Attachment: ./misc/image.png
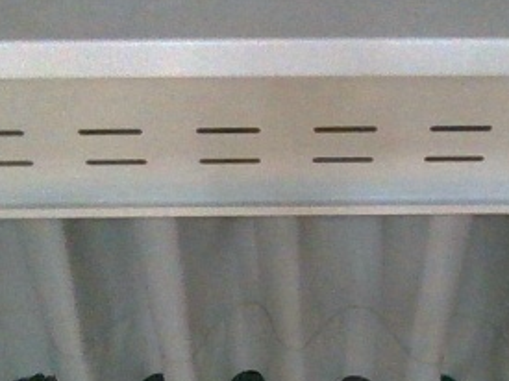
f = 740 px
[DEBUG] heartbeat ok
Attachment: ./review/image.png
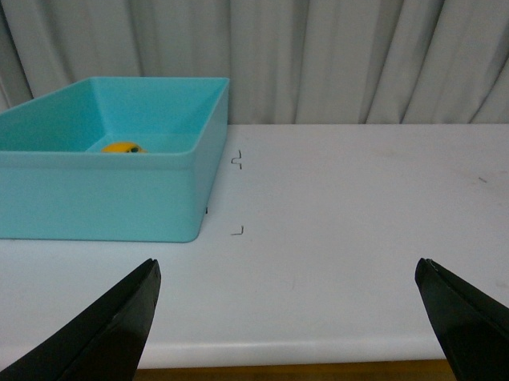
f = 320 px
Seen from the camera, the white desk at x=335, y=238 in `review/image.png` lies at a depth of 36.0 centimetres.
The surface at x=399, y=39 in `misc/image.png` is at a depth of 36.6 centimetres.
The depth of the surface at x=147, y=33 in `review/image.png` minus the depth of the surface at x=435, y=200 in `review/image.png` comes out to 8.4 centimetres.
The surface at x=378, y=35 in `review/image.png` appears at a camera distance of 53.0 centimetres.
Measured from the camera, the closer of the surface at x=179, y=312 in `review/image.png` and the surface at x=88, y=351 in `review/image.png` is the surface at x=88, y=351 in `review/image.png`.
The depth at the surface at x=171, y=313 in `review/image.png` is 27.4 centimetres.
